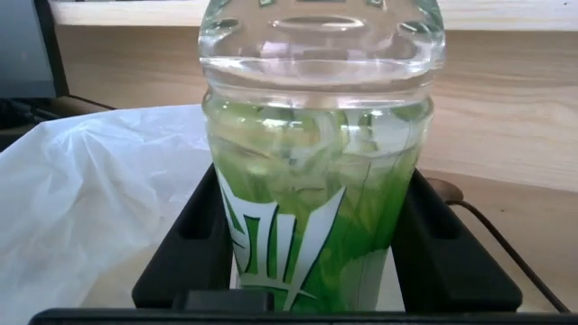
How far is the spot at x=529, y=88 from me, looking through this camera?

About 0.255 metres

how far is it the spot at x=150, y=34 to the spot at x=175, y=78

About 0.055 metres

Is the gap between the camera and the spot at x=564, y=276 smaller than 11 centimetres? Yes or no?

No

